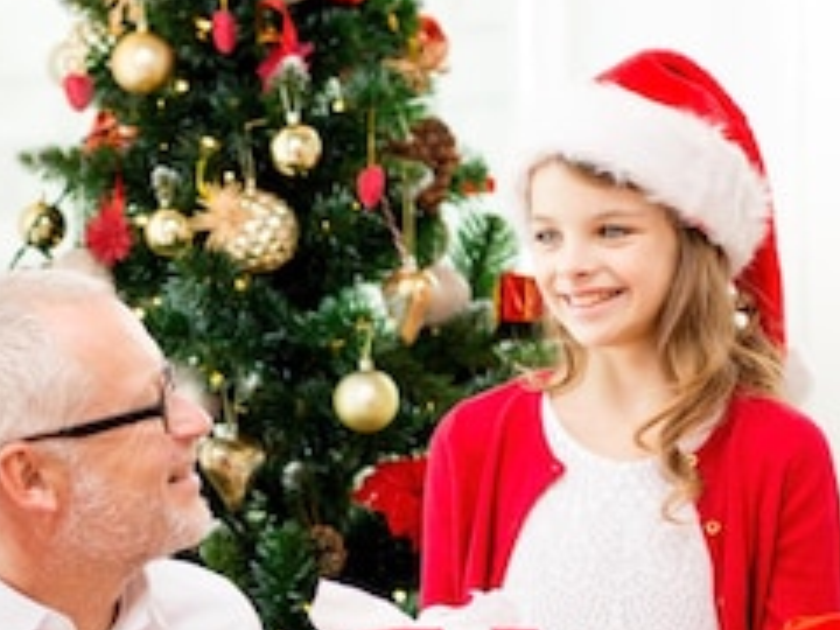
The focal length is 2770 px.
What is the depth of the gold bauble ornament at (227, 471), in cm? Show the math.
Endpoints: (255, 443), (225, 506)
Real size ≈ 9.2 cm
Size in pixels = √((255 − 225)² + (506 − 443)²) = 70 px
Depth = focal length × real size ÷ size in pixels = 2770 × 9.2 ÷ 70 = 364.1 cm
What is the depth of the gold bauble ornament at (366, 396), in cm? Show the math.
Endpoints: (331, 400), (401, 400)
Real size ≈ 8.9 cm
Size in pixels = 401 − 331 = 70 px
Depth = focal length × real size ÷ size in pixels = 2770 × 8.9 ÷ 70 = 352.2 cm
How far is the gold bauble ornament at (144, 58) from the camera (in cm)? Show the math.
Endpoints: (141, 29), (141, 95)
Real size ≈ 8.6 cm
Size in pixels = 95 − 29 = 66 px
Depth = focal length × real size ÷ size in pixels = 2770 × 8.6 ÷ 66 = 360.9 cm
